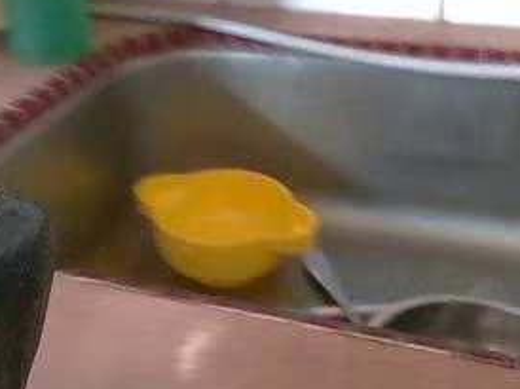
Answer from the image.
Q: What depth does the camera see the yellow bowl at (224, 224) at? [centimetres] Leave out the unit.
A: 57.1
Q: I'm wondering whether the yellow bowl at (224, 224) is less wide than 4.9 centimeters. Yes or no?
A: no
